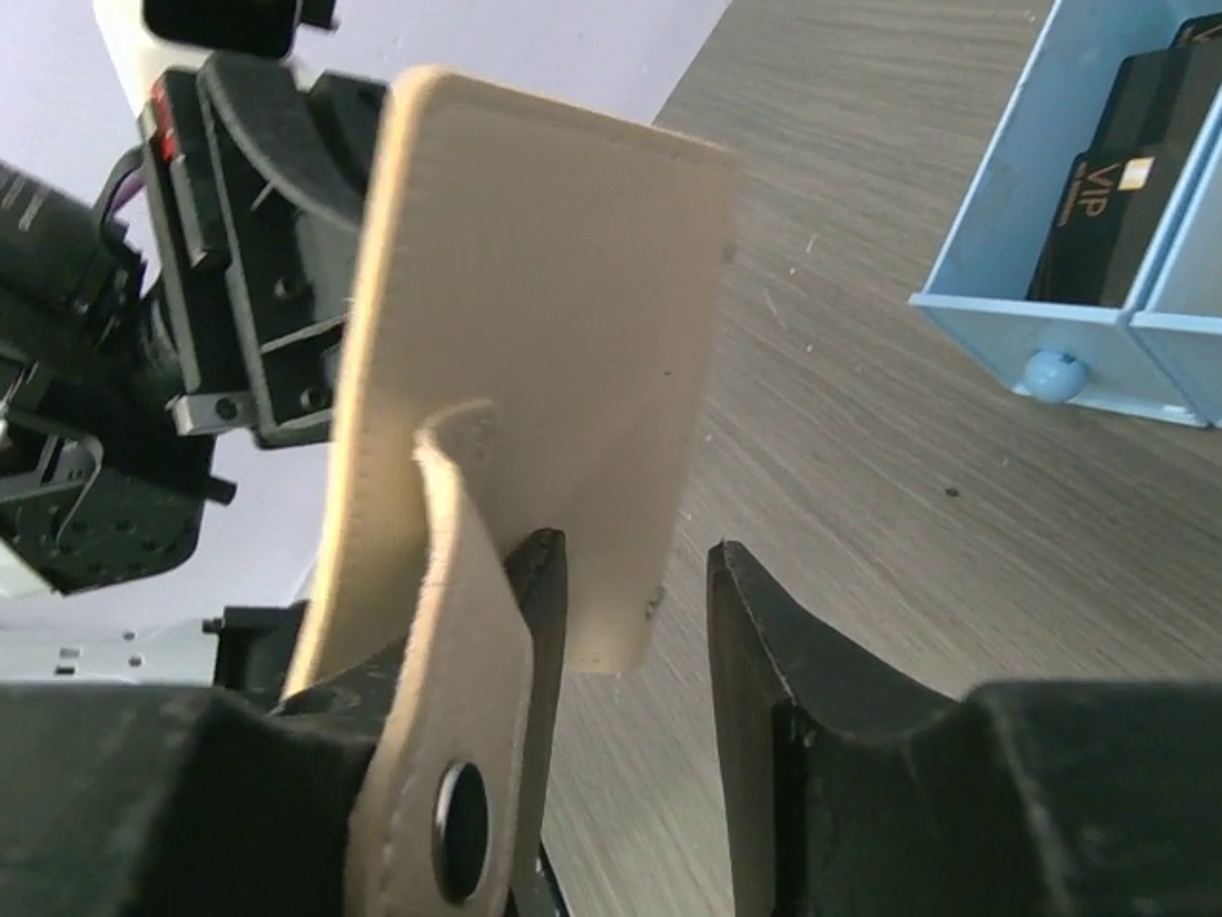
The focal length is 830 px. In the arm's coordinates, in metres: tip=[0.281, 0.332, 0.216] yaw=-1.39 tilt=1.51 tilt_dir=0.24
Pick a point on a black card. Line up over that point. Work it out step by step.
Black card: pixel (1119, 182)
Spot straight below the gripper: (633, 554)
Error right in the image ≈ 0.085 m
Error up in the image ≈ 0.180 m
Image right, in the arm's axes = (cos(yaw), sin(yaw)) = (cos(-1.39), sin(-1.39)) = (0.180, -0.984)
Image up, in the arm's axes = (-sin(yaw), cos(yaw)) = (0.984, 0.180)
Move = error right × image right + error up × image up = 0.085 × (0.180, -0.984) + 0.180 × (0.984, 0.180) = (0.192, -0.051) m
Target = tip + move = (0.281, 0.332) + (0.192, -0.051) = (0.473, 0.281) m
Length of the move = √(0.192² + (-0.051)²) = 0.199 m
Lined up before moving (within 0.02 m)? 0.199 ≥ 0.02, so no
